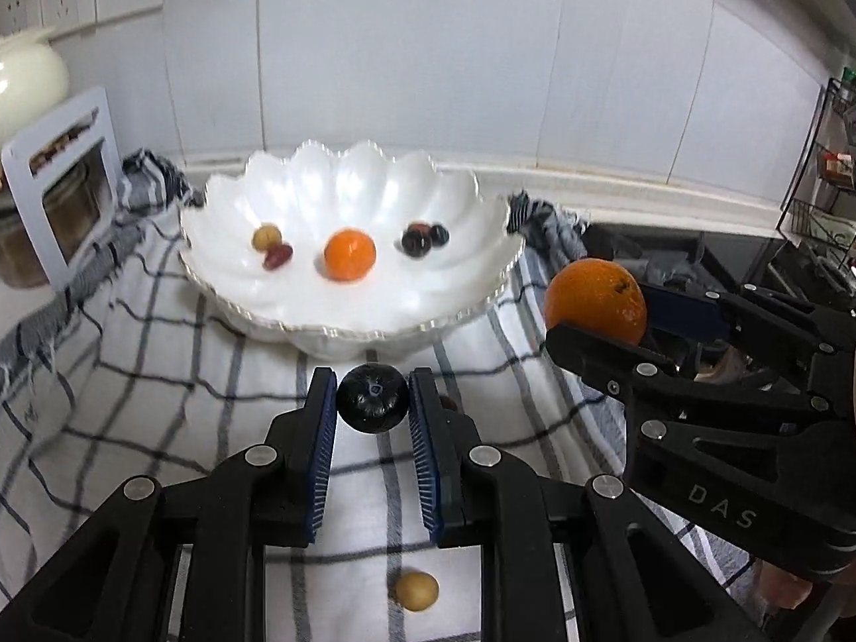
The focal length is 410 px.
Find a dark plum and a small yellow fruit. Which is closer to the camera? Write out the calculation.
Dark plum: pixel (372, 397), depth ≈ 11.4 cm
Small yellow fruit: pixel (417, 591), depth ≈ 15.7 cm
Compare the depths: 11.4 < 15.7
Answer: dark plum
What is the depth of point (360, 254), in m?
0.333
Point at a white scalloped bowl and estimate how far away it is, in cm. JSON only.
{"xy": [311, 329], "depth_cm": 22.5}
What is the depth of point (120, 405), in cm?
24.5
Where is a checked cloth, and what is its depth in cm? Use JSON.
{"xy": [112, 422], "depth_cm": 23.4}
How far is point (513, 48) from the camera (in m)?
0.385
